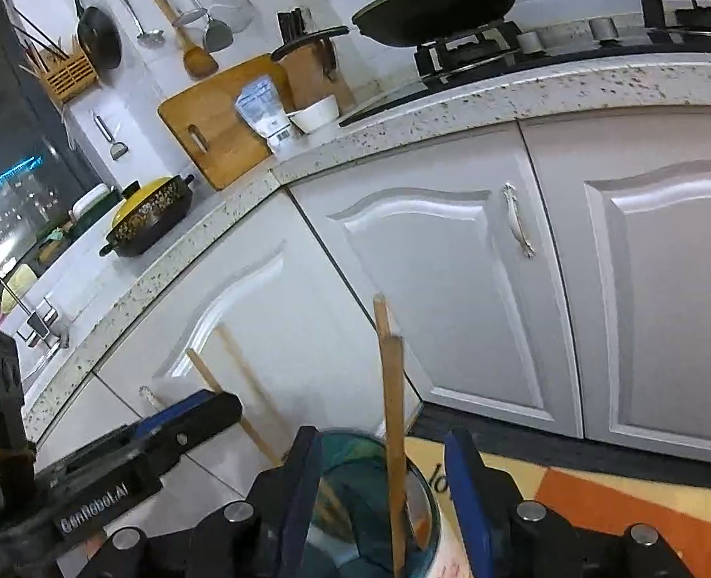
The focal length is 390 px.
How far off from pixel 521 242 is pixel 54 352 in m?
0.972

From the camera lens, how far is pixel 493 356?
69.5 centimetres

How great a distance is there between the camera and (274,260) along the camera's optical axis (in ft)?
2.311

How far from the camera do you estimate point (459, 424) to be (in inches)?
36.49

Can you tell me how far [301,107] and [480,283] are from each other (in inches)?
27.57

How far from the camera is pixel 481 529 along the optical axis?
71 mm

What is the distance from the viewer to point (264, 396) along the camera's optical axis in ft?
2.263

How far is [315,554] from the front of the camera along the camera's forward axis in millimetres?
227

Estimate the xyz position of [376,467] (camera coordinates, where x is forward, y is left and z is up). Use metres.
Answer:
(0.238, -0.013, -0.119)

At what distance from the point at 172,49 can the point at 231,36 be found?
0.598 feet

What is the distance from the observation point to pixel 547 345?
1.912ft

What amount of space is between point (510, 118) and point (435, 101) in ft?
0.305

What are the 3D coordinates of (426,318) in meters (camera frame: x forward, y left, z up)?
(0.745, -0.139, -0.057)

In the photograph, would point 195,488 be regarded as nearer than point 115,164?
Yes

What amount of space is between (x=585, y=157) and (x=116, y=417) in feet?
2.382

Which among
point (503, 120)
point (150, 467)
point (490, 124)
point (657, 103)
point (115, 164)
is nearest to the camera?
point (150, 467)

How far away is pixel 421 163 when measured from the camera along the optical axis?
49.9 cm

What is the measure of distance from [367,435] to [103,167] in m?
1.137

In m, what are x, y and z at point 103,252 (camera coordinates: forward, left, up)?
(0.799, 0.612, 0.109)

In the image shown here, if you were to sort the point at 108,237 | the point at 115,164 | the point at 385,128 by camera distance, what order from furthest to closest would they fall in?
the point at 115,164, the point at 108,237, the point at 385,128

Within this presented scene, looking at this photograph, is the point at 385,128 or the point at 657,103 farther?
the point at 385,128

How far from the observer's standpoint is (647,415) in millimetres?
519

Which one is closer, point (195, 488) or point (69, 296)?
point (195, 488)
